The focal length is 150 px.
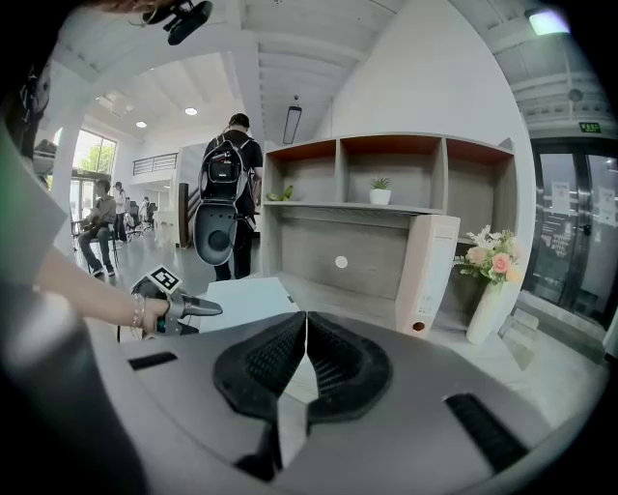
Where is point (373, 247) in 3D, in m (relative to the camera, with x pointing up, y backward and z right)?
(-0.017, -0.518, 0.243)

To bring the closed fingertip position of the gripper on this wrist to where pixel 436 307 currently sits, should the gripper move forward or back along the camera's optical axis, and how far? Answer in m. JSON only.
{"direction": "forward", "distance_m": 0.123}

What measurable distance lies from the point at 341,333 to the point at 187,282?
228.6 cm

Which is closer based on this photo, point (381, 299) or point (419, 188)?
point (419, 188)

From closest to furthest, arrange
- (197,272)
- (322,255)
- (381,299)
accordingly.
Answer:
(381,299) → (322,255) → (197,272)

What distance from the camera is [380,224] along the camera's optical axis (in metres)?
0.485

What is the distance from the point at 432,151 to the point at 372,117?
3.336 ft

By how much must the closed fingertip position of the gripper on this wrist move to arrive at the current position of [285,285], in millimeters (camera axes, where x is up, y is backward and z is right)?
(-130, -489, -90)

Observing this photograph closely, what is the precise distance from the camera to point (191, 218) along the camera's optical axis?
2652mm

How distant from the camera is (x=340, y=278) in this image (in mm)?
599

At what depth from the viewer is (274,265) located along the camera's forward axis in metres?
0.690

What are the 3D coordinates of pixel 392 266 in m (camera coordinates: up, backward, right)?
(-0.089, -0.492, 0.312)

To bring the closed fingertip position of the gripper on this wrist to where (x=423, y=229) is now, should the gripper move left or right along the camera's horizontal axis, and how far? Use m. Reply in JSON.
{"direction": "right", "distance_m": 0.261}

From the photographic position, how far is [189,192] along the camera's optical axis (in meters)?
2.564

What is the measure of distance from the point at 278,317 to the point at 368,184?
0.540m

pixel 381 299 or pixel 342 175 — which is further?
pixel 381 299

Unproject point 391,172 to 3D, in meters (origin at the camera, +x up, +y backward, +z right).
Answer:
(0.249, -0.449, 0.297)

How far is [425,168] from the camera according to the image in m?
0.389

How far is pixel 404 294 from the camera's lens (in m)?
0.361

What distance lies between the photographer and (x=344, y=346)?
0.224 ft

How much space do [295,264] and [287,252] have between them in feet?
0.237

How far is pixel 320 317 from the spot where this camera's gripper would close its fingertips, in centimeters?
1.8

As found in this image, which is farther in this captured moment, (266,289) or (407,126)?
(407,126)

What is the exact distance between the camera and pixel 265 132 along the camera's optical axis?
274.7cm

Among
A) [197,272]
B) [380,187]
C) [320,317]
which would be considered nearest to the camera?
[320,317]

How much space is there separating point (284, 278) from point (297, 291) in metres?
0.126

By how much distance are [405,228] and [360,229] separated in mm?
161
